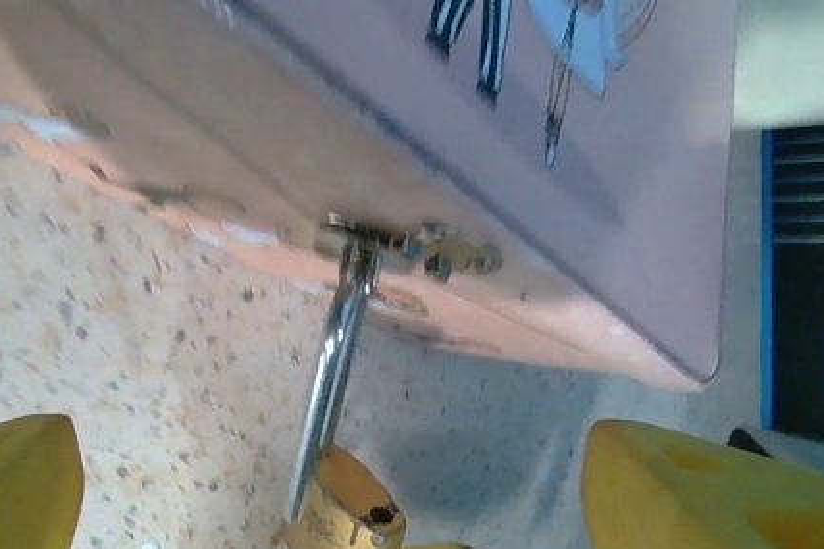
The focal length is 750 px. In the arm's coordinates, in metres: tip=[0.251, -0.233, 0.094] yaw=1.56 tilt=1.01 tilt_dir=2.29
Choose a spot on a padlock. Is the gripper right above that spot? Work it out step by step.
Padlock: pixel (347, 536)
Going straight down, the gripper lands at: (14, 392)
Offset right in the image ≈ 0.052 m
Offset up in the image ≈ -0.030 m
Image right, in the arm's axes = (cos(yaw), sin(yaw)) = (cos(1.56), sin(1.56)) = (0.011, 1.000)
Image up, in the arm's axes = (-sin(yaw), cos(yaw)) = (-1.000, 0.011)
Move = offset right · image right + offset up · image up = 0.052 · (0.011, 1.000) + (-0.030) · (-1.000, 0.011) = (0.031, 0.052) m
Goal = tip + move = (0.251, -0.233) + (0.031, 0.052) = (0.282, -0.181) m
Length of the move = √(0.031² + 0.052²) = 0.061 m
Lined up (within 0.02 m)? 0.061 ≥ 0.02, so no
